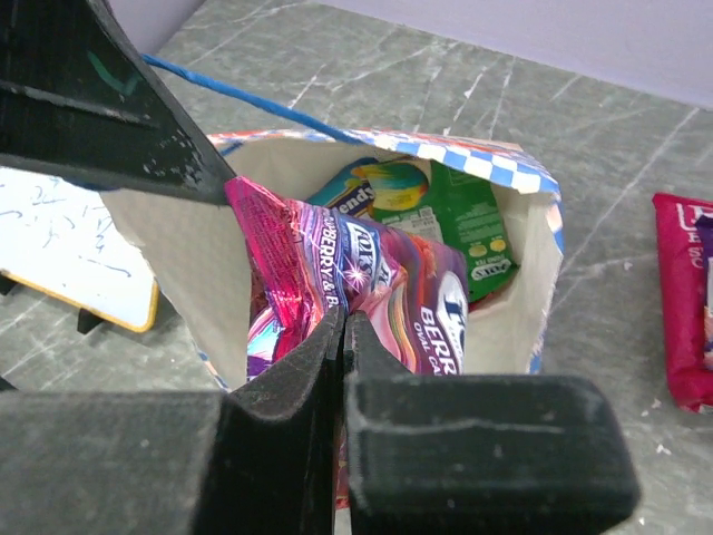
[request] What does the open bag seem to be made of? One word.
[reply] Paper
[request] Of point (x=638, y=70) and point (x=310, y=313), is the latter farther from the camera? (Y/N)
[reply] N
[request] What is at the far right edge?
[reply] A dark pink snack packet
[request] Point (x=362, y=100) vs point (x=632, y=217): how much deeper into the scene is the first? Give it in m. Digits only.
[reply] 0.118
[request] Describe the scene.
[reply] A black gripper is at a shiny purple and pink berry-flavoured packet, in or above an open paper bag with a blue cord handle. Other colourful packets are inside the bag, and another packet lies to the right. A small whiteboard with writing stands to the left on a grey marbled surface.
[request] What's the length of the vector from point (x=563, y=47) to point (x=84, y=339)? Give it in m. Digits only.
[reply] 0.721
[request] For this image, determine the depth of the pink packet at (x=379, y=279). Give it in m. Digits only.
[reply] 0.173
